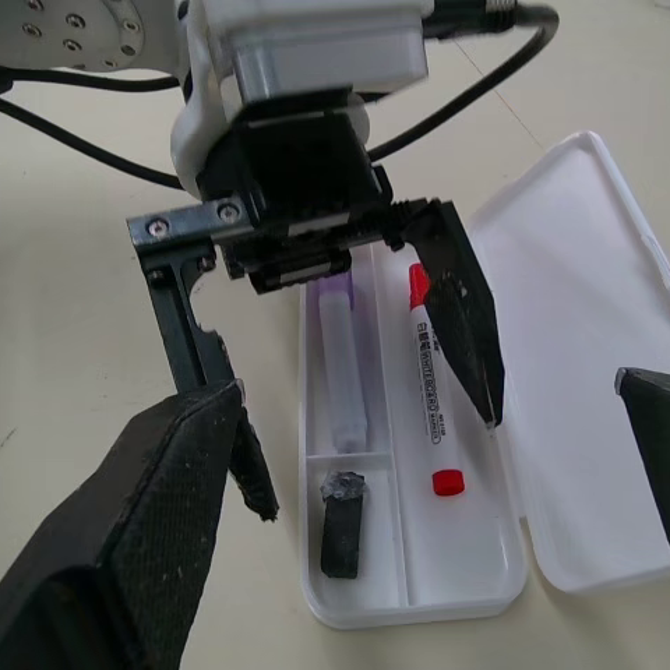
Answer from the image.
- Relative to the camera, where is the small black stub? Axes are x right, y down, z forward; units are cm.
= (-1.5, 7.6, 21.6)
